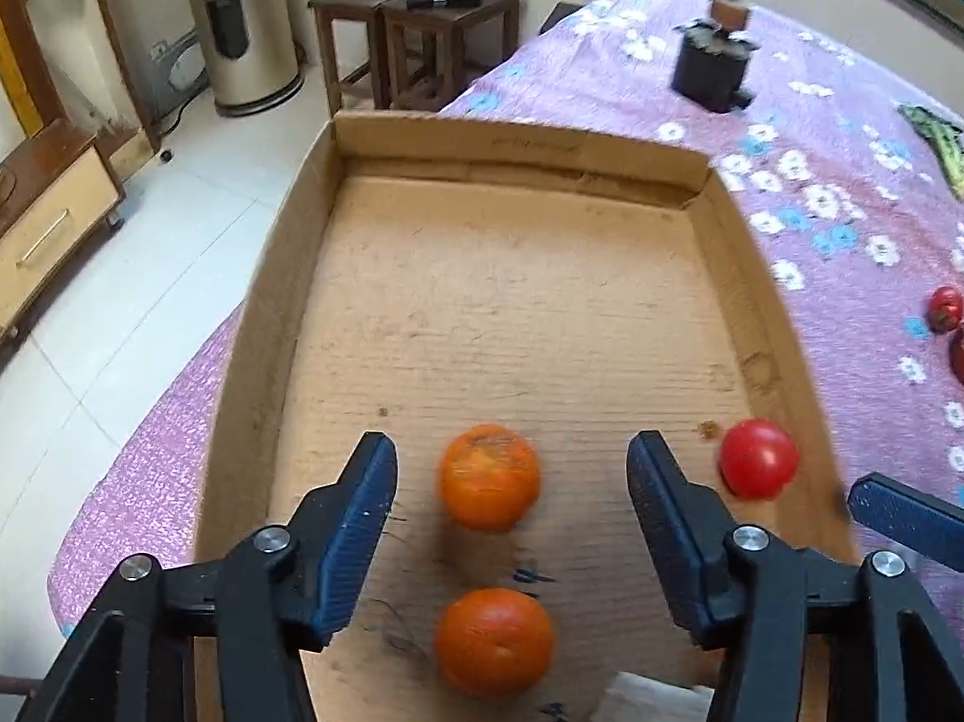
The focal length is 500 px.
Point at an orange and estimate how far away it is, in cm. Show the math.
Pixel: (489, 475)
Edge pixels: (436, 478), (541, 478)
Span in pixels = 541 − 436 = 105 px
Actual span ≈ 3.1 cm
Depth = focal length × actual span ÷ span in pixels = 500 × 3.1 ÷ 105 = 14.8 cm
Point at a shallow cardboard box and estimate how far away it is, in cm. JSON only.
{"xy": [526, 153], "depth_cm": 24.2}
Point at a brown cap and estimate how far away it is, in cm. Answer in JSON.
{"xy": [731, 13], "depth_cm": 29.7}
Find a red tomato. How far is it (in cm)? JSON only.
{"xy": [759, 457], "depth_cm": 16.1}
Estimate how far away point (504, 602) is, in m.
0.120
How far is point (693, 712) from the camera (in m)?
0.096
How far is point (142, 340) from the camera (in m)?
1.029
